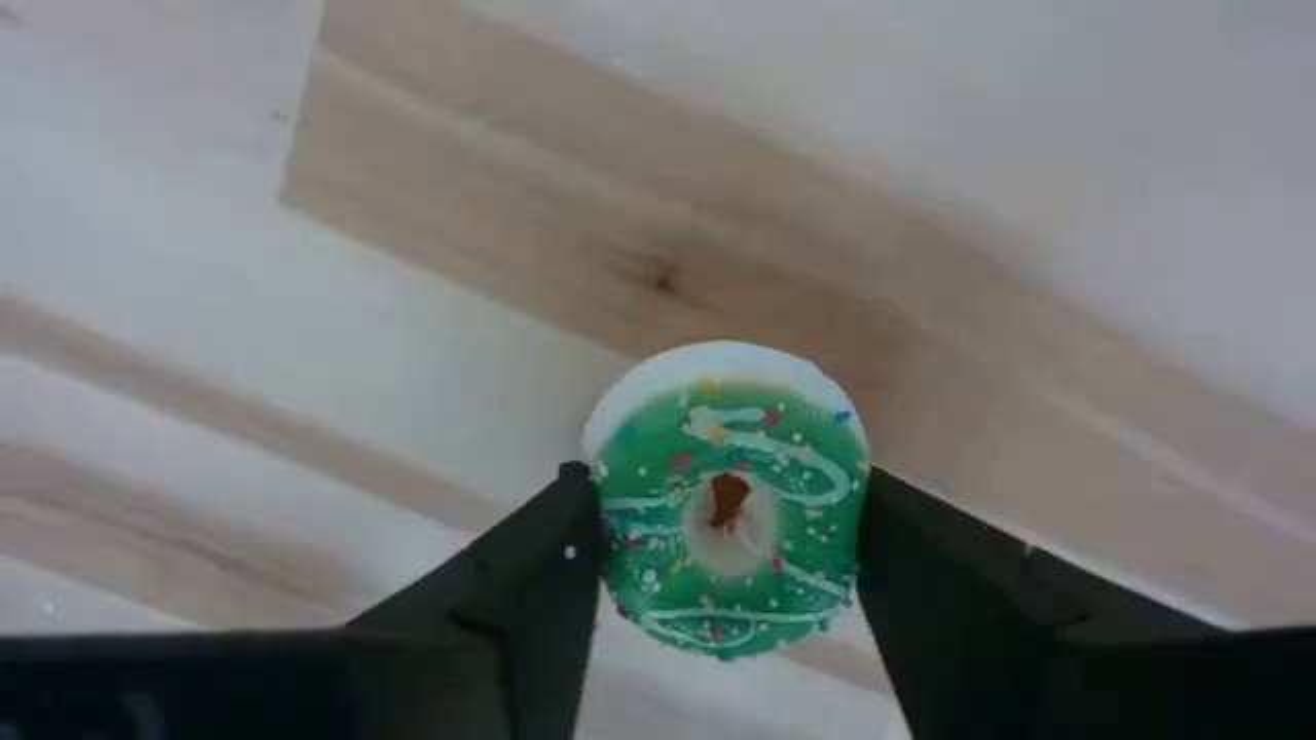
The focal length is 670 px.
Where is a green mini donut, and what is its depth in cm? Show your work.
Position in the image: (728, 461)
Edge pixels: (604, 518), (867, 480)
Size in pixels = sqrt((867 - 604)^2 + (518 - 480)^2) = 266 px
True size: about 3.6 cm
Distance from the camera = focal length * true size / size in pixels = 670 * 3.6 / 266 = 9.1 cm
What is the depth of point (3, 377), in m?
0.108
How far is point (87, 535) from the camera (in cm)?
11.8
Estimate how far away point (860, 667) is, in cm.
12.7
